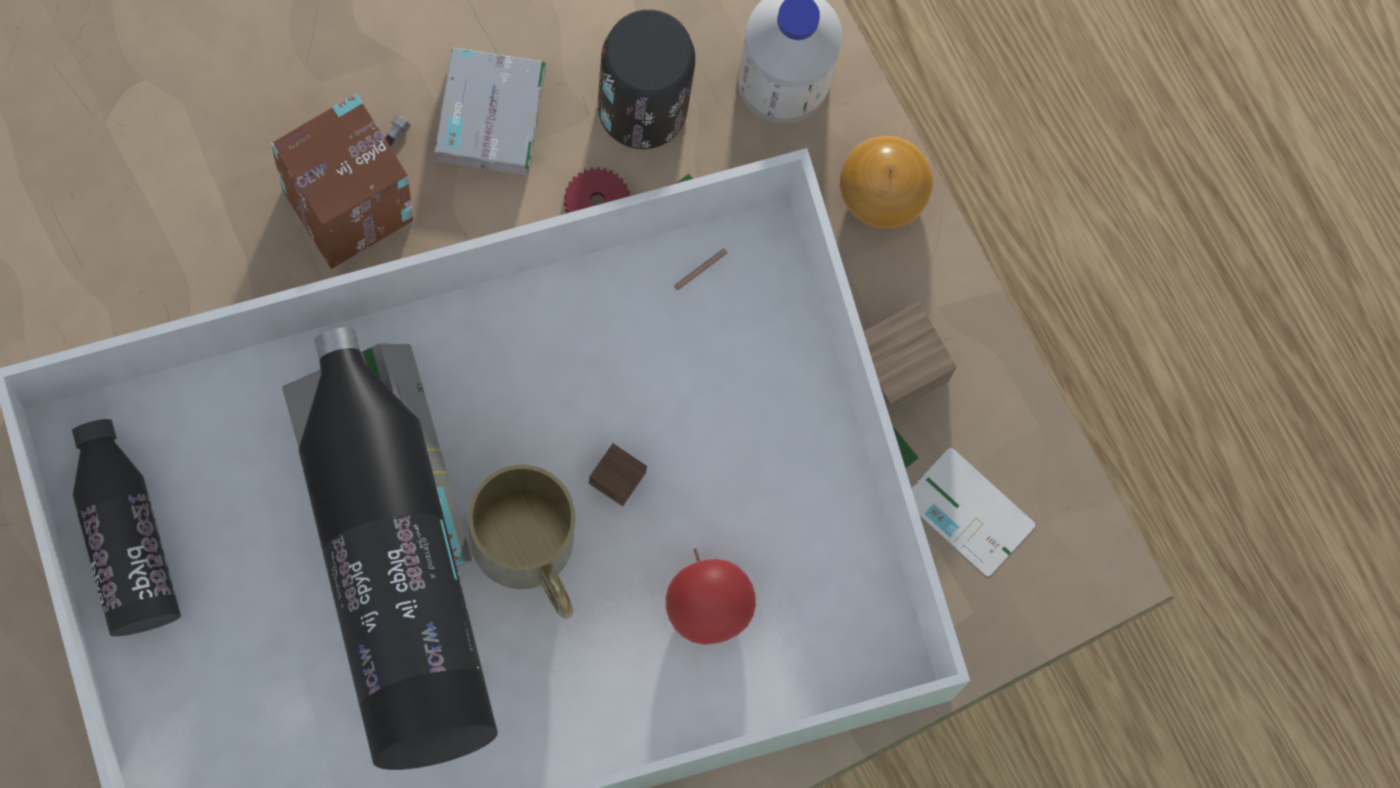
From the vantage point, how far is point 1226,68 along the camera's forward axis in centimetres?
362.3

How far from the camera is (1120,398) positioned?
11.668 feet

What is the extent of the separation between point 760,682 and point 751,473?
0.508 ft

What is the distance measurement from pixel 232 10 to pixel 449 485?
0.411 meters

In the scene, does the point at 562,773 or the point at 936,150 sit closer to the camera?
the point at 562,773

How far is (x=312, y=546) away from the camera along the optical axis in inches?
111.17

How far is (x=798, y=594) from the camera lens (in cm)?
283.3

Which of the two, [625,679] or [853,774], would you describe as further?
[853,774]

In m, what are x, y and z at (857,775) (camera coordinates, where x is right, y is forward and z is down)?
(0.142, 3.478, 0.343)

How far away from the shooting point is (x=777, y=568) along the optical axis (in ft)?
9.306

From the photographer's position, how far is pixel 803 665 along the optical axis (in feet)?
9.263

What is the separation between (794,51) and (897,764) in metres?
0.923

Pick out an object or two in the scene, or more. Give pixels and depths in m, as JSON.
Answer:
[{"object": "card", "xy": [970, 512], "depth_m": 2.853}]

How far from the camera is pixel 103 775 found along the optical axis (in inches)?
105.05

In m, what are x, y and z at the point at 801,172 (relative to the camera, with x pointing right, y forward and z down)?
(0.073, 2.792, -0.160)

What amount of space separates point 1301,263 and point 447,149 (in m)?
1.044

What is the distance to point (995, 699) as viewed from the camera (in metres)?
3.497
